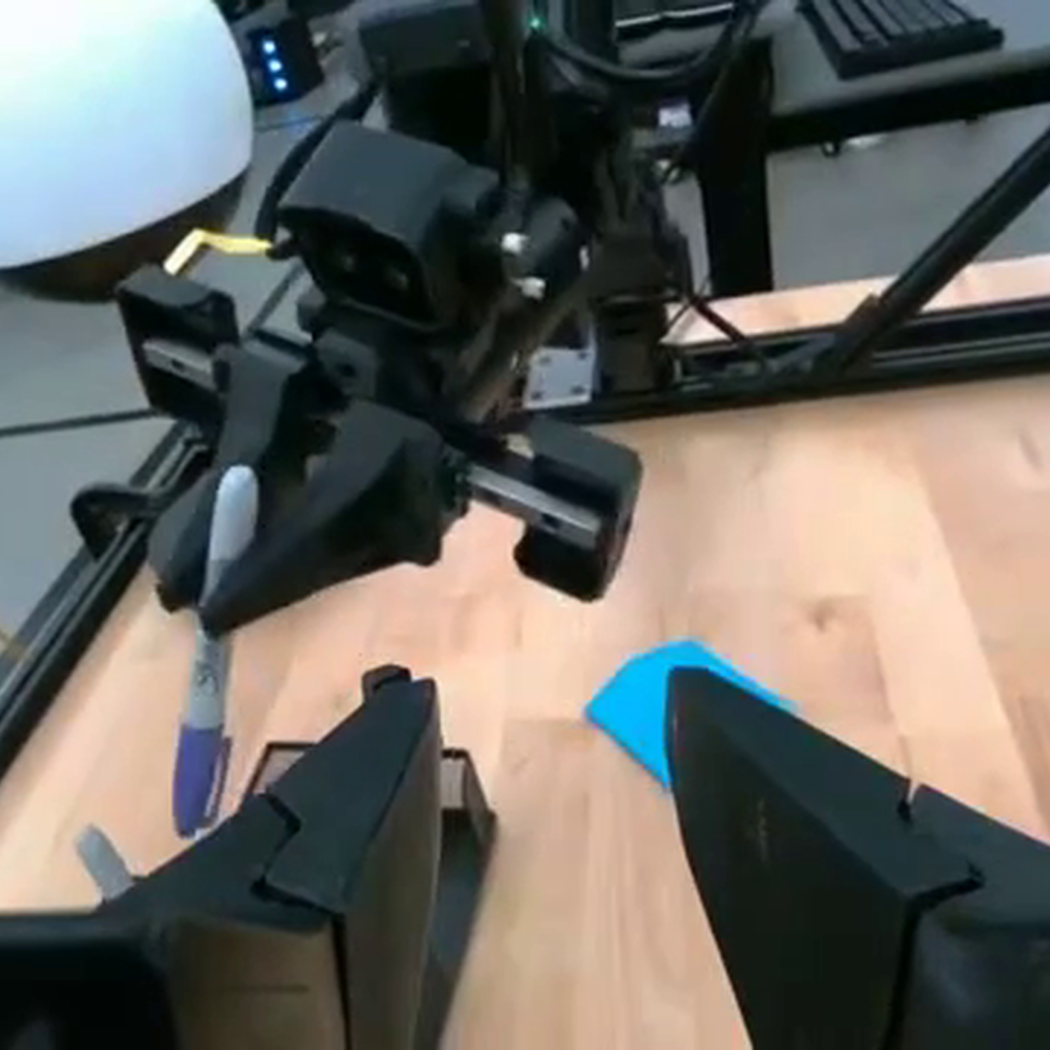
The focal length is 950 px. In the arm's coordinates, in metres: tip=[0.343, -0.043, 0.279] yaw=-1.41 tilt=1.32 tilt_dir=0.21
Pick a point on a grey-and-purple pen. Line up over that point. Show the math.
Grey-and-purple pen: pixel (214, 648)
Spot straight below the gripper: below the picture
Offset right in the picture ≈ -0.097 m
Offset up in the picture ≈ 0.119 m
Picture right, in the arm's axes = (cos(yaw), sin(yaw)) = (cos(-1.41), sin(-1.41)) = (0.160, -0.987)
Picture up, in the arm's axes = (-sin(yaw), cos(yaw)) = (0.987, 0.160)
Move = offset right · picture right + offset up · picture up = -0.097 · (0.160, -0.987) + 0.119 · (0.987, 0.160) = (0.102, 0.115) m
New position = tip + move = (0.343, -0.043) + (0.102, 0.115) = (0.445, 0.072) m
Distance to move = √(0.102² + 0.115²) = 0.154 m
Lined up already (within 0.02 m)? 0.154 ≥ 0.02, so no
